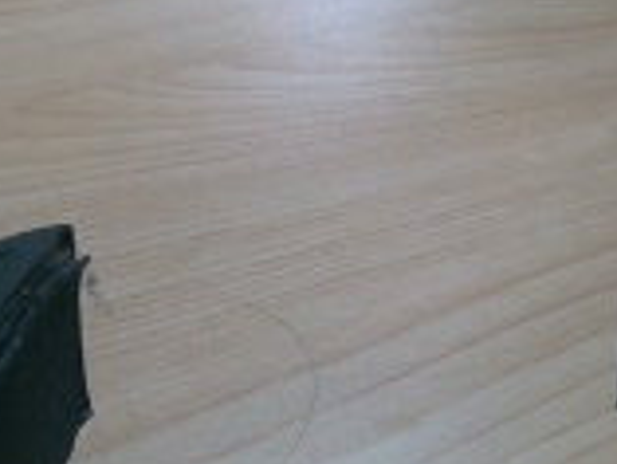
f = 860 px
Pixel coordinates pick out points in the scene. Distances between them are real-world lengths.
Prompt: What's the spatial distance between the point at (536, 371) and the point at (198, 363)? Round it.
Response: 8 centimetres

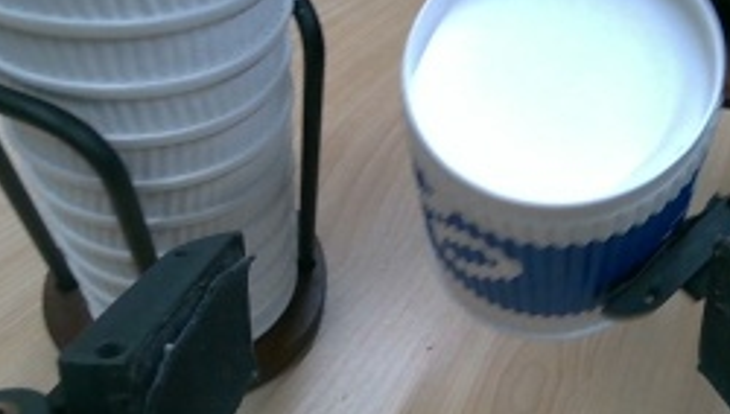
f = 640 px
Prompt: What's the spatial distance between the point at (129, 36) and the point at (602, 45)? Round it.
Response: 10 centimetres

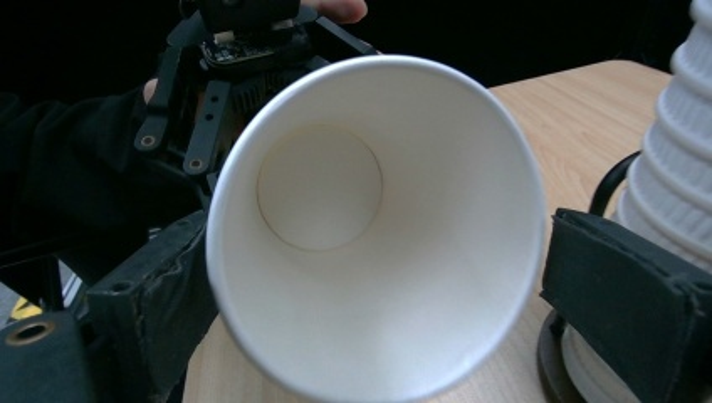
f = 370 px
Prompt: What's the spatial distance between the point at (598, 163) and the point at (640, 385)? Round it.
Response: 36 centimetres

